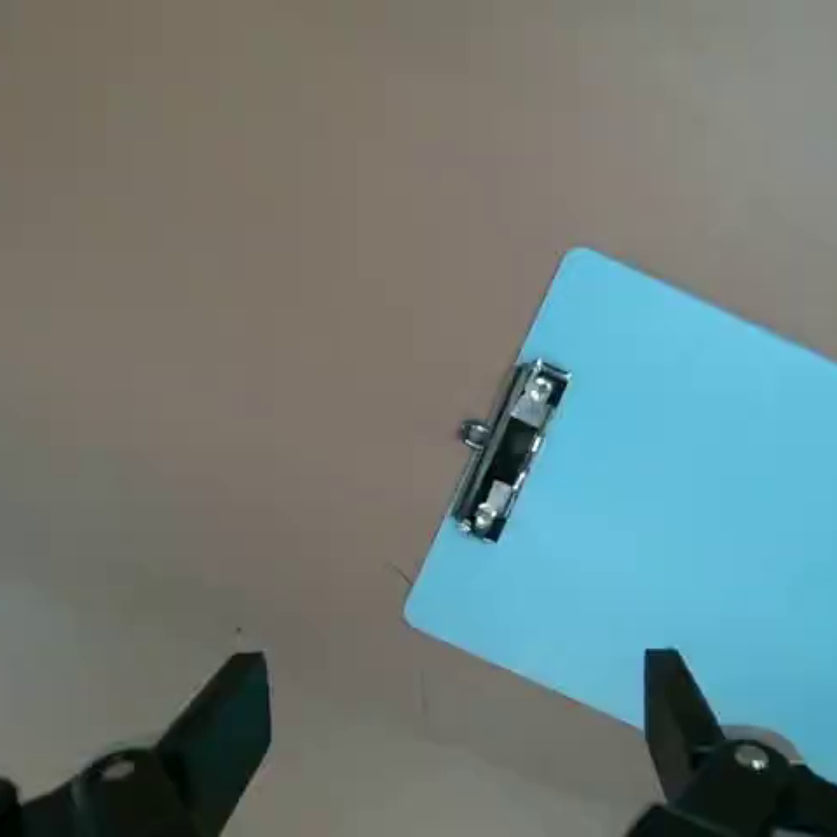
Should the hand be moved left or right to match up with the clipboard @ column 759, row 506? right
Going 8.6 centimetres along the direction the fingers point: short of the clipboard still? yes
